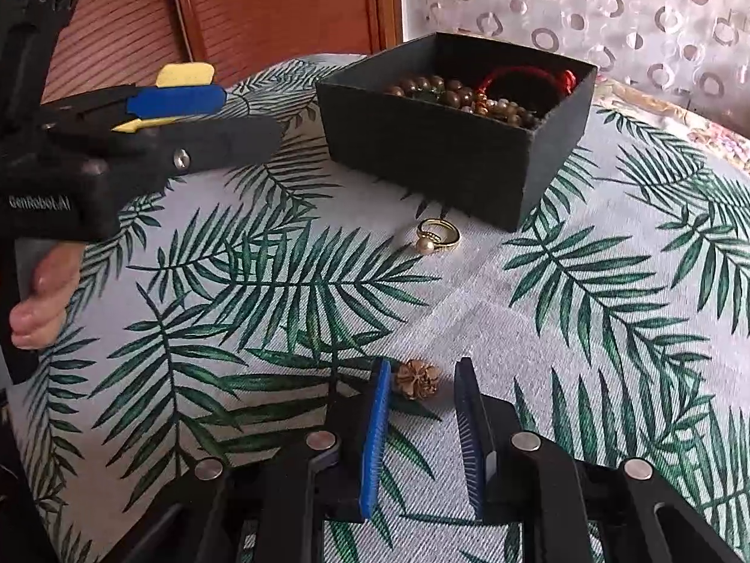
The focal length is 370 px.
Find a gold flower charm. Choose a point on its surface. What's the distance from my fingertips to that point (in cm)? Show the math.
Where the fingertips would meet: at (426, 381), depth ~ 12.9 cm
Gold flower charm: at (416, 377), depth ~ 12.9 cm
Forward = object depth - fingertip depth = 12.9 - 12.9 = 0.0 cm
Right of the fingertips ~ -0.3 cm
Down from the fingertips ~ -0.2 cm
Total distance = sqrt(forward**2 + right**2 + down**2) = sqrt(0.0**2 + (-0.3)**2 + (-0.2)**2) = 0.4 cm
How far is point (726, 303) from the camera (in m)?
0.143
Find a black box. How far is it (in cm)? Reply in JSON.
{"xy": [489, 168], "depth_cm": 15.8}
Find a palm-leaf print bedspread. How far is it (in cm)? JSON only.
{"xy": [669, 314], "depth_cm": 14.3}
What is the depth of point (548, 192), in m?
0.199
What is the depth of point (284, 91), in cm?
32.8
